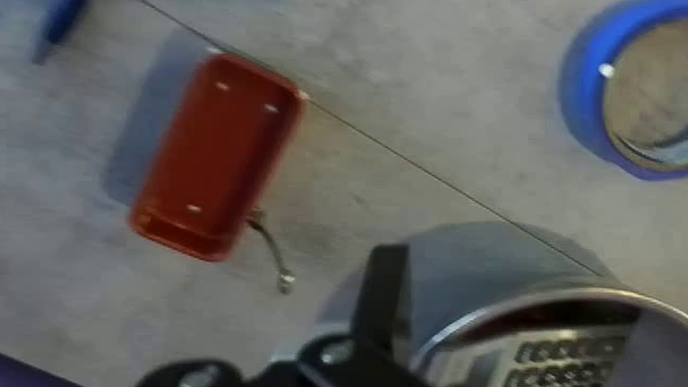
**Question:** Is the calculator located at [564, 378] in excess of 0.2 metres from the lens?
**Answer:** Yes

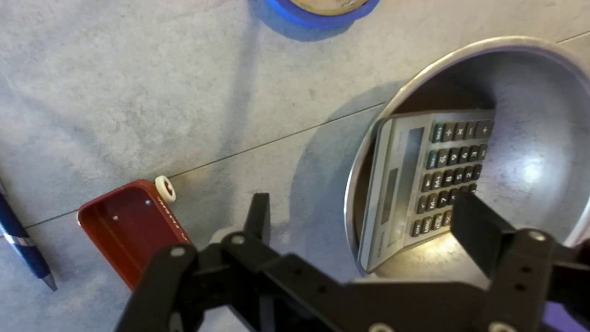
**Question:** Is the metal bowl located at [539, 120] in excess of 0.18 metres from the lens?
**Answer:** Yes

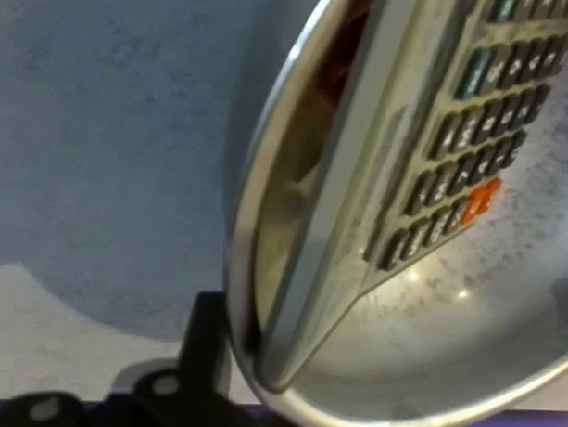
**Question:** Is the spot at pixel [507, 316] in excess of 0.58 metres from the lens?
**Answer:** No

